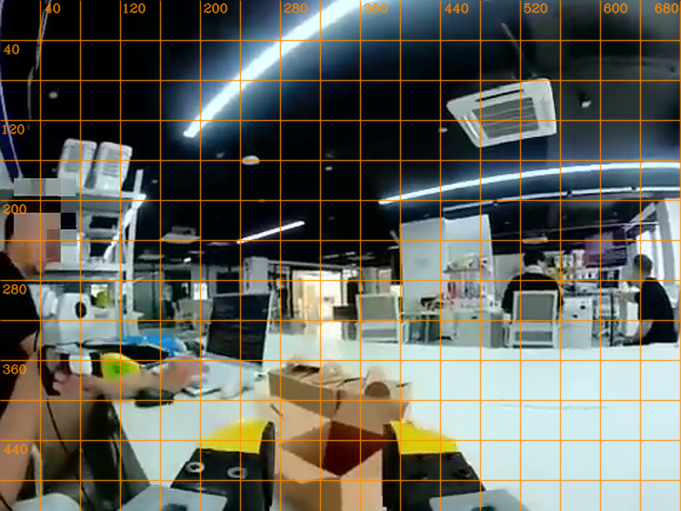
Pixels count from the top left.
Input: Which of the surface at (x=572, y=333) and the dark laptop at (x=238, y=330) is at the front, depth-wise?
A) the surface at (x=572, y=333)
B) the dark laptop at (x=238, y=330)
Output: B)
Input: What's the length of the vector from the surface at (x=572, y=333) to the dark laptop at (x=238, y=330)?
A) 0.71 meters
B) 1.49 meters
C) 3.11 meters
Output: C)
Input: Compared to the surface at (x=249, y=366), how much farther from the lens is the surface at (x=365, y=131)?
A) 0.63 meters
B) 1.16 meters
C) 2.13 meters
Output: C)
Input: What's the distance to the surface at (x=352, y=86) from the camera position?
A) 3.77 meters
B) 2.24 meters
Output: B)
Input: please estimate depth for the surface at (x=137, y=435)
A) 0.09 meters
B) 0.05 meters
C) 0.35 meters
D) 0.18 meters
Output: C)
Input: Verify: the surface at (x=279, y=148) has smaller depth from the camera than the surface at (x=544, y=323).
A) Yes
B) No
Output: B)
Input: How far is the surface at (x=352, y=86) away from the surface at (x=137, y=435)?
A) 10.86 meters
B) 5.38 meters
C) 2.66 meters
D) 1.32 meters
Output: C)
